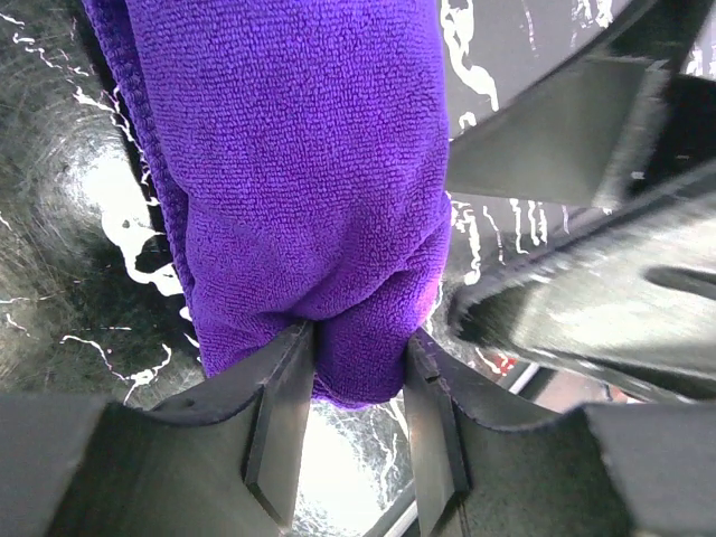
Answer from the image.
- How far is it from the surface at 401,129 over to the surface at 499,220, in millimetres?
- 163 mm
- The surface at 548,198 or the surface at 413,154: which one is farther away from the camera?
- the surface at 548,198
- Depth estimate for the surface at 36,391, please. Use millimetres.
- 131 mm
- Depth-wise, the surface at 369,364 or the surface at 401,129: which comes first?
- the surface at 401,129
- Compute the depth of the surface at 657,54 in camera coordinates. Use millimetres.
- 138 mm
